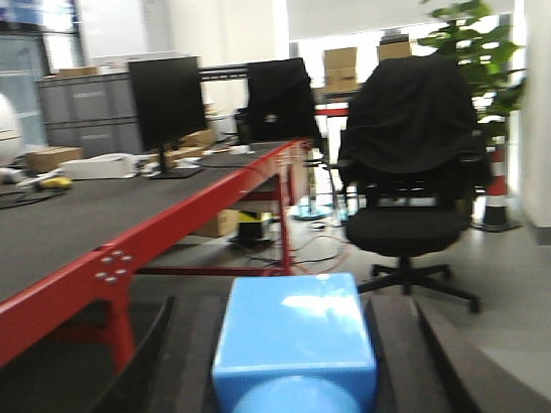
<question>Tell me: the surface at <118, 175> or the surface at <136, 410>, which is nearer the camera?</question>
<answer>surface at <136, 410></answer>
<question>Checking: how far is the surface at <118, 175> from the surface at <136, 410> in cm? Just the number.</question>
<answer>206.9</answer>
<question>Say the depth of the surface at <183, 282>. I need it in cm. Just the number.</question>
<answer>276.8</answer>
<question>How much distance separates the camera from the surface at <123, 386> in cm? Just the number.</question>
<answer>8.7</answer>
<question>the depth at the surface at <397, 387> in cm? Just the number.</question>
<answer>8.5</answer>
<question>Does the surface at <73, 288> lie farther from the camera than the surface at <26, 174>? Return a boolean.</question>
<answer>false</answer>
